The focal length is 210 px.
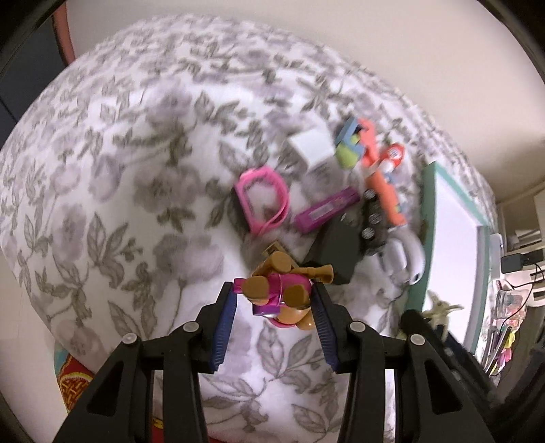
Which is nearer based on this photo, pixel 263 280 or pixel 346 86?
pixel 263 280

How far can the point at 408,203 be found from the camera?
0.25 metres

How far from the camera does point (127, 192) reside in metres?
0.17

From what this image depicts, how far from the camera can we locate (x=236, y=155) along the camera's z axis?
0.21 m

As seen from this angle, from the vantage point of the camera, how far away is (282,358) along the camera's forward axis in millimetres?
170

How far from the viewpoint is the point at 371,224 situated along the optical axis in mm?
187

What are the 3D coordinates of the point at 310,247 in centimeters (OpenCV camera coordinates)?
(3.8, 1.3, 20.0)

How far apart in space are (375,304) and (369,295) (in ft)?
0.04

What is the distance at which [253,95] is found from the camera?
235 mm

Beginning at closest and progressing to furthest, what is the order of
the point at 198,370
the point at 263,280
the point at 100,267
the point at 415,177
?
the point at 198,370, the point at 263,280, the point at 100,267, the point at 415,177

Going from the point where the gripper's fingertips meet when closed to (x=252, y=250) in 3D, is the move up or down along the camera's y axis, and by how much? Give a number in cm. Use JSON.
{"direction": "up", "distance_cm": 2.0}

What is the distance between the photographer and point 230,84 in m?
0.23

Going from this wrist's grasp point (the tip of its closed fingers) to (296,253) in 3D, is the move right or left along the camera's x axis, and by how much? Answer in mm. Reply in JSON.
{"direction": "right", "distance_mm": 24}

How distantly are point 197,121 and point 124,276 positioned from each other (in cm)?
18.7

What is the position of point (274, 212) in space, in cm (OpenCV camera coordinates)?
(0.3, -2.1, 20.2)

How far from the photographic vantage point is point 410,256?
17.7 centimetres

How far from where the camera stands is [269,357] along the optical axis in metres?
0.17

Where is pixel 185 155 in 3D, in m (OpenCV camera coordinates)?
(-0.091, -0.082, 0.197)

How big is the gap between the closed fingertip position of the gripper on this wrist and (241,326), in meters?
0.07

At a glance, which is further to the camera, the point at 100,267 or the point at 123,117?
the point at 123,117

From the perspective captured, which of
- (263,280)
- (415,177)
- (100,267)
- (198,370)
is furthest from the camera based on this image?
(415,177)

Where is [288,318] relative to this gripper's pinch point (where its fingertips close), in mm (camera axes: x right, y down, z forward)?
(11, 18, -7)

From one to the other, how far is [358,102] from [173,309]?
383mm

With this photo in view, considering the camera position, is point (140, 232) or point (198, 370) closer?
point (198, 370)

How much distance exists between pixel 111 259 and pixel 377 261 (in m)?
0.28

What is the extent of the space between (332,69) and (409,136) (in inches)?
7.53

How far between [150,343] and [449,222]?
16.00 inches
